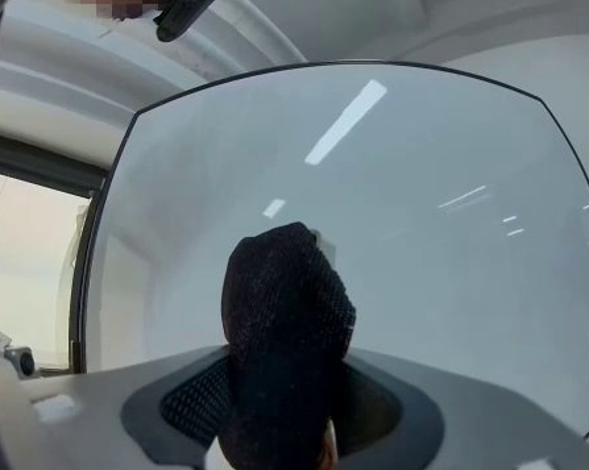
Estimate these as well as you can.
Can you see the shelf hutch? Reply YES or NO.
NO
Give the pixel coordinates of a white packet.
can't see any white packet
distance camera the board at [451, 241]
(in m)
0.227 m
